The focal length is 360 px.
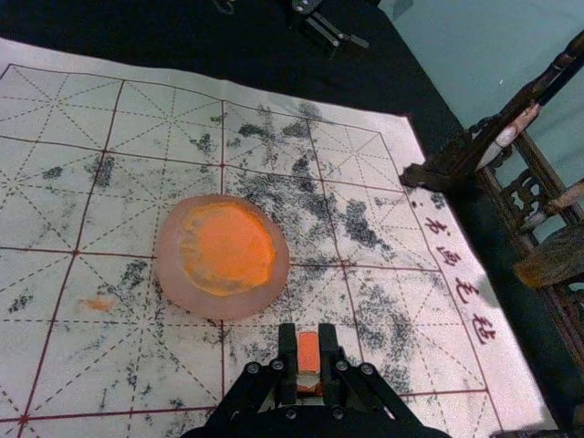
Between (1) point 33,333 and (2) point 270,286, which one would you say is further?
(2) point 270,286

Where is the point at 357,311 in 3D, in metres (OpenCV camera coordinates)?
(0.052, 0.071, 0.274)

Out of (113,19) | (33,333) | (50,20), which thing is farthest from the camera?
(113,19)

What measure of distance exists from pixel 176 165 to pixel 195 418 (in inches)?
7.88

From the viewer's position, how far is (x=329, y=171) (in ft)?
1.214

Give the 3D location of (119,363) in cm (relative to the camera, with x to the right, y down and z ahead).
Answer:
(-9.8, 8.4, 20.7)

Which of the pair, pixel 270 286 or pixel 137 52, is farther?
pixel 137 52

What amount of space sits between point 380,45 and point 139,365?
619 millimetres

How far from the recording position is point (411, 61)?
0.619 metres

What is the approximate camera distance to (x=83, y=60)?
14.20 inches

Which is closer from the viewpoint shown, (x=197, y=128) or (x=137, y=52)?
(x=197, y=128)

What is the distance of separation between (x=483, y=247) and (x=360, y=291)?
164mm

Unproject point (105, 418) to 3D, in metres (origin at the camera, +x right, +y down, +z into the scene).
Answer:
(-0.098, 0.106, 0.189)

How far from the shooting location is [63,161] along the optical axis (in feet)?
0.919

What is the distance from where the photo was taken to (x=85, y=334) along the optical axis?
8.28 inches

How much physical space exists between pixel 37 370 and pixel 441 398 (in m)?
0.254

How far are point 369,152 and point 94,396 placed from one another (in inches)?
13.41

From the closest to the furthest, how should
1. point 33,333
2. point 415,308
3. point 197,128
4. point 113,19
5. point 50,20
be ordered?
point 33,333 → point 415,308 → point 197,128 → point 50,20 → point 113,19

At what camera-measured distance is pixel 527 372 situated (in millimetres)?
285

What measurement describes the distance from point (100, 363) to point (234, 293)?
86mm

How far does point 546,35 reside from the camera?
419mm

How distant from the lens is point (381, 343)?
264 millimetres

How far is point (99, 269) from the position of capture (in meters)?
0.237
